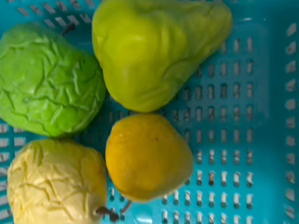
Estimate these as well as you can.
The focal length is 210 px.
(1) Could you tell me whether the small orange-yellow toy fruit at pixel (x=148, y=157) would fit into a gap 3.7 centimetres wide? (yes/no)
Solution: no
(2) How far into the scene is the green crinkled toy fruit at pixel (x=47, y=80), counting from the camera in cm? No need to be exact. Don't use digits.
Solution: twelve centimetres
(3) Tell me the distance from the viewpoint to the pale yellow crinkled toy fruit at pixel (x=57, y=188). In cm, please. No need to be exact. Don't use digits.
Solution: twelve centimetres
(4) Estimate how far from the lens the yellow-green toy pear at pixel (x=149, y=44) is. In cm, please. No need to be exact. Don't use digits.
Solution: ten centimetres
